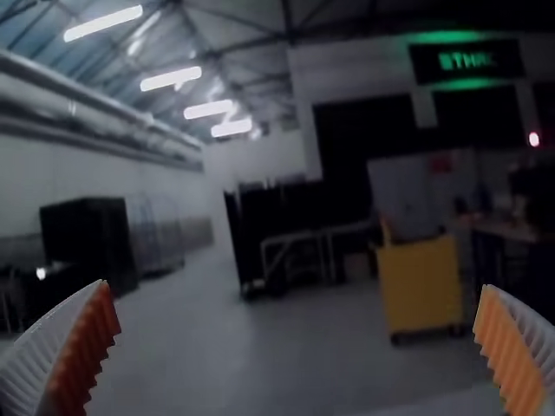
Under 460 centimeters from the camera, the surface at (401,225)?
No

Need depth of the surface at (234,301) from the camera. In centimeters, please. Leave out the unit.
725.2

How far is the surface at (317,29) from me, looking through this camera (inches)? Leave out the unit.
330.7

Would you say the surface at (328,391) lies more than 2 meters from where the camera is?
Yes

